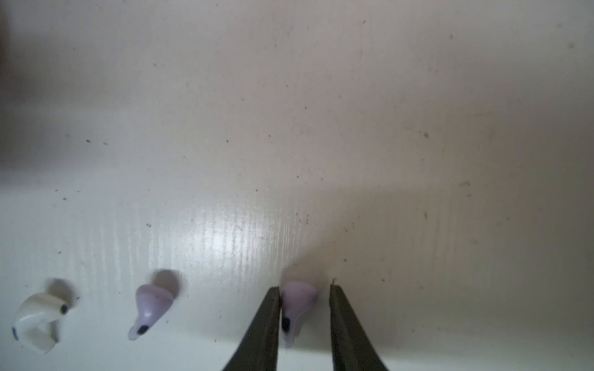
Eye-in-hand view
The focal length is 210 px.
What's the distance to the lavender earbud located at (297, 304) from the camera position, in centimetres? -> 9.5 cm
In the actual world, the surface at (318, 320) is how far from the lavender earbud located at (297, 304), in centimetres? -> 1.9 cm
In this image, is the surface at (301, 269) over 20 cm away from the camera? True or false? -> false
Can you tell me which is farther away, the surface at (211, 348) or the surface at (273, 334)? -> the surface at (211, 348)
If I'm looking through this camera, how far away is the surface at (187, 164), in centimetres? -> 9.7 cm
Estimate the true distance between the surface at (301, 269) and the surface at (152, 129). I need it in centimetres. -> 9.4 cm
